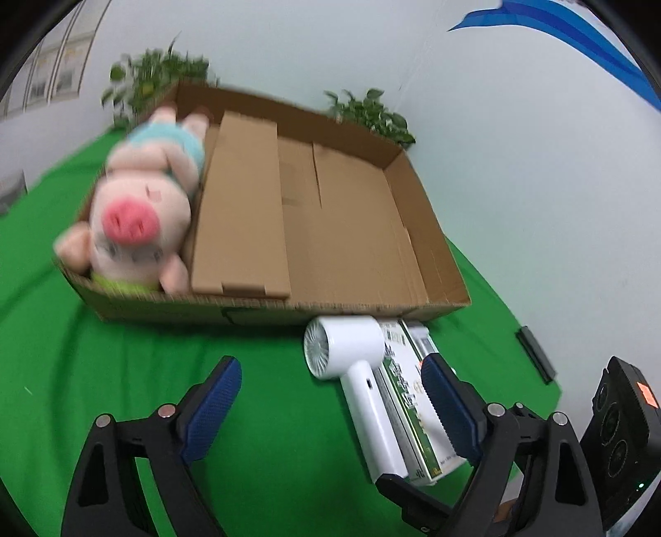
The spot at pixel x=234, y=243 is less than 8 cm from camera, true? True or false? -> False.
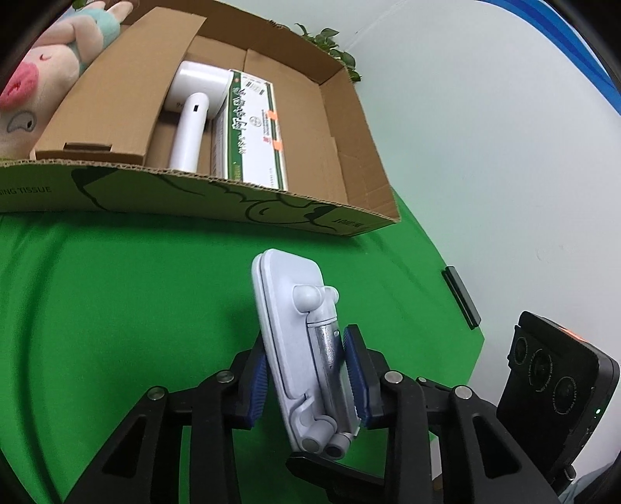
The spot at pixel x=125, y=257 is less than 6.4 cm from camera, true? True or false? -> False.
